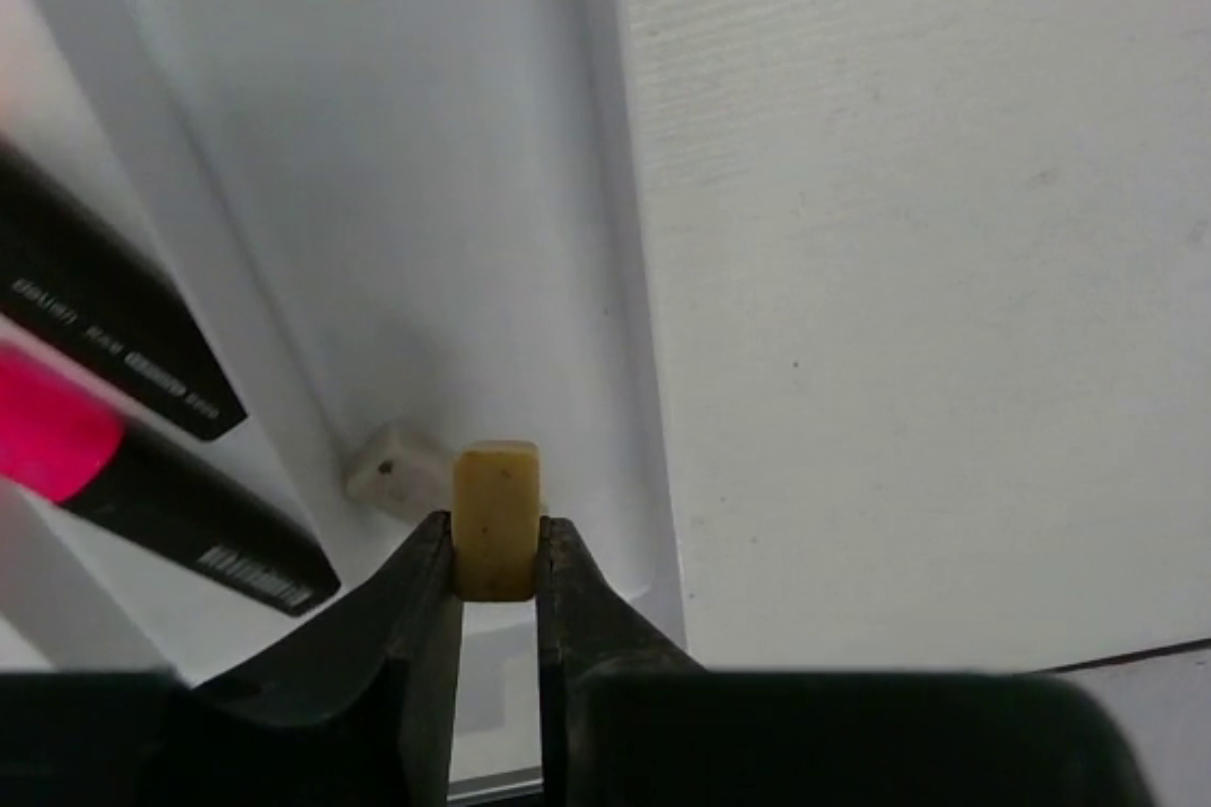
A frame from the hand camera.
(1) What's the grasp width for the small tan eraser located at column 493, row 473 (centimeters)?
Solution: I'd put it at 1.4 cm.
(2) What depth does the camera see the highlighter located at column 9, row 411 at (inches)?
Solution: 7.0 in from the camera.
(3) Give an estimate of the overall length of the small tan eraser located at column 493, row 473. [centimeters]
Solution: Maybe 2.5 cm.
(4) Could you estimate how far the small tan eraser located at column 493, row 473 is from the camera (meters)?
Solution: It's 0.136 m away.
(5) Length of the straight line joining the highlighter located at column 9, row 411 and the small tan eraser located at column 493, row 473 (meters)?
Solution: The distance is about 0.114 m.
